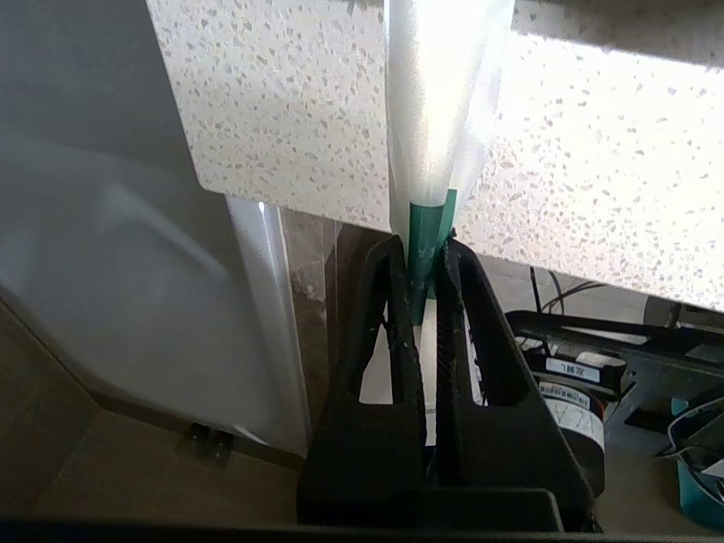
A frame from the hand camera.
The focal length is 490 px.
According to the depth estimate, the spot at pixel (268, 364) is 89.0 cm from the camera.
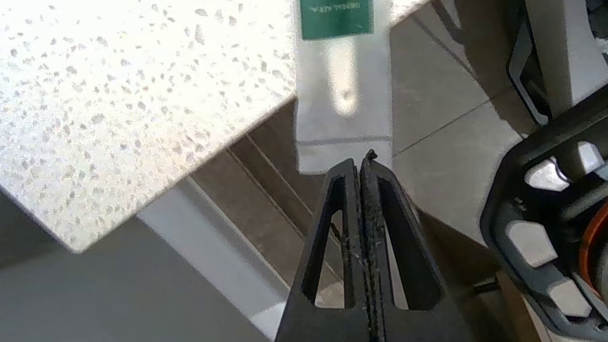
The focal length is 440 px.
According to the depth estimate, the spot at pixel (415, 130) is 107.3 cm from the camera.
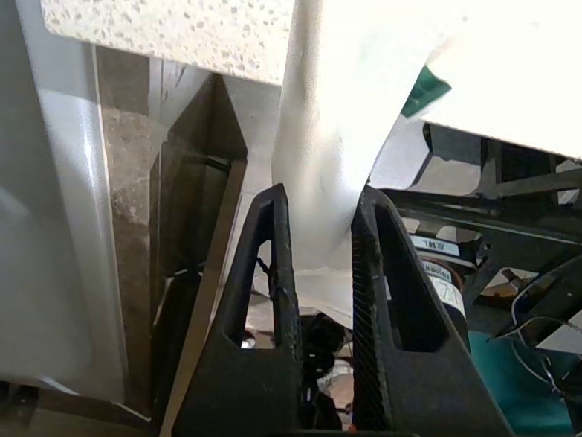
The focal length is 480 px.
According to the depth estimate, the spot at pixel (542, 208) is 37.2 cm from the camera.
